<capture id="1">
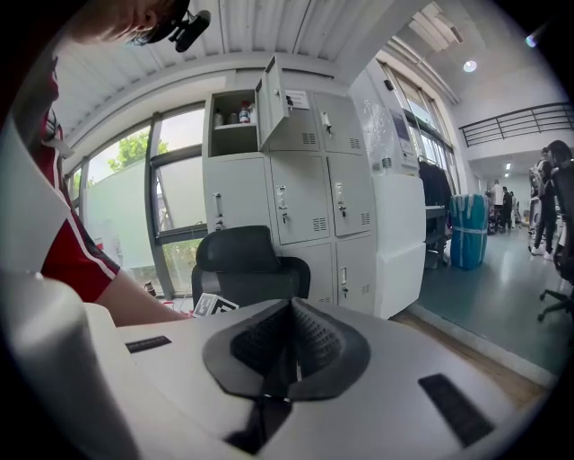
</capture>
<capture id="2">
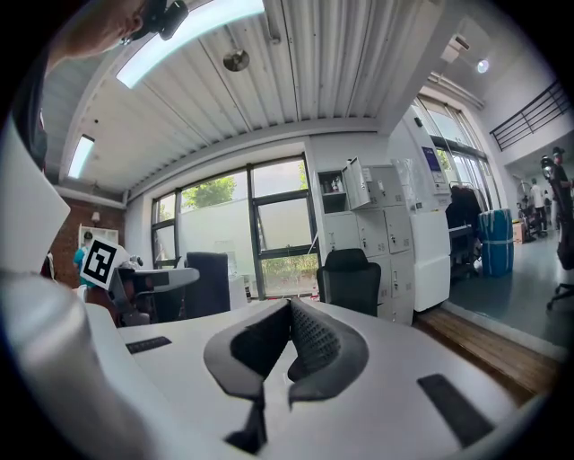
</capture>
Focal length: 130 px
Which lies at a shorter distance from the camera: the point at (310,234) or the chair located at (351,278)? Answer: chair located at (351,278)
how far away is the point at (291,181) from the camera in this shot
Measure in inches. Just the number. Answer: 82.6
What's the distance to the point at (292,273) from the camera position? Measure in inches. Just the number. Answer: 78.5
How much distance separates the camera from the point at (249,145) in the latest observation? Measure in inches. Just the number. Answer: 72.3
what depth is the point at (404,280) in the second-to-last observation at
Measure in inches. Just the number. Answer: 30.3
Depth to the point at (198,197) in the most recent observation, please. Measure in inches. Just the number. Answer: 89.9
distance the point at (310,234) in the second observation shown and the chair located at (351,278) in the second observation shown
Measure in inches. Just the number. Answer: 42.8
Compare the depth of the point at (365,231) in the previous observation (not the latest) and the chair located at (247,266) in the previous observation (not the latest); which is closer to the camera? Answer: chair located at (247,266) in the previous observation (not the latest)
